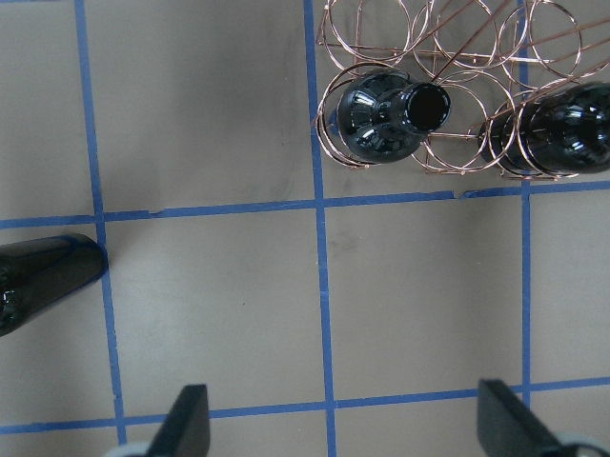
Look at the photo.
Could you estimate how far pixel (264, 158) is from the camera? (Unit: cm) 49.5 centimetres.
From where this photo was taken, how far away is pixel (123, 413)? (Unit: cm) 51.6 centimetres.
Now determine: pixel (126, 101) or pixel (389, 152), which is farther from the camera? Pixel (126, 101).
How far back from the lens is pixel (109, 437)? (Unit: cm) 51.8 centimetres.
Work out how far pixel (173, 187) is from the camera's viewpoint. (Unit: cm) 49.4 centimetres.
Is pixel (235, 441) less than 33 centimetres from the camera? No.
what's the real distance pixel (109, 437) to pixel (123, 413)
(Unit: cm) 3.4 centimetres.
